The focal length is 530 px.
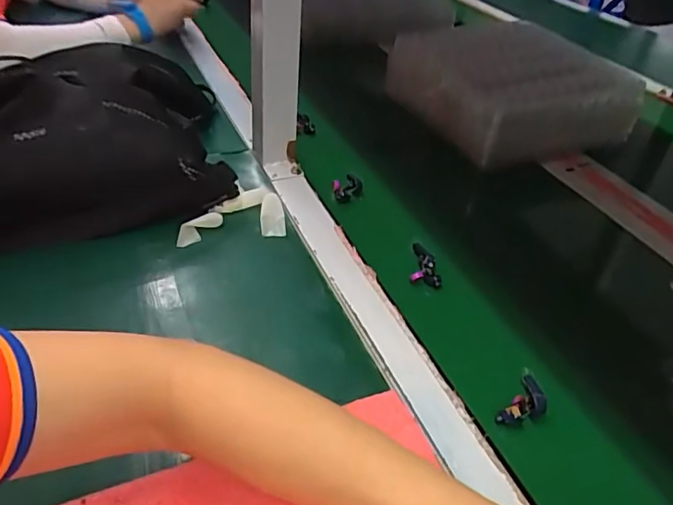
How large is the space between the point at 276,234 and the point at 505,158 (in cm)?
30.2

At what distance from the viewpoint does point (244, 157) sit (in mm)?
636

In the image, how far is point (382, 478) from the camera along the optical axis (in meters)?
0.258

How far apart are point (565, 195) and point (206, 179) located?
0.477 metres

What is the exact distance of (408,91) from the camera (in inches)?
31.42

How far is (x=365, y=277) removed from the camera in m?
0.483

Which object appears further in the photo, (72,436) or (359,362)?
(359,362)

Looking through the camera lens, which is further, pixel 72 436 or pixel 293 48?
pixel 293 48

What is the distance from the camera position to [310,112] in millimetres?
726

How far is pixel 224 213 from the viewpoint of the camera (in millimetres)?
550

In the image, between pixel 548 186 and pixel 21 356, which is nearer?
pixel 21 356

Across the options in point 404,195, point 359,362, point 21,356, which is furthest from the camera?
point 404,195

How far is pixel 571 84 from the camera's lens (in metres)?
0.674

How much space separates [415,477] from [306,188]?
392mm

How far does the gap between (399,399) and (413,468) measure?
11.1cm

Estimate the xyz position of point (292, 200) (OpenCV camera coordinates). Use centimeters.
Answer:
(-4.8, -5.7, 58.1)

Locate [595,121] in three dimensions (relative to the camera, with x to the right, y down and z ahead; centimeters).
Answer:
(32.5, -16.5, 66.7)

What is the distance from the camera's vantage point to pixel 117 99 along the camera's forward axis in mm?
536

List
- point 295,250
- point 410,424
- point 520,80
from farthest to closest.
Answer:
point 520,80 → point 295,250 → point 410,424

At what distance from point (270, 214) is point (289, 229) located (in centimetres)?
2.5

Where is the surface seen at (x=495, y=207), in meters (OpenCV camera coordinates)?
(0.215, -0.060, 0.720)

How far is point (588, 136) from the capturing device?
67.5 centimetres

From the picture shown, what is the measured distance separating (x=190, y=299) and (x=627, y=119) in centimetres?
58.9
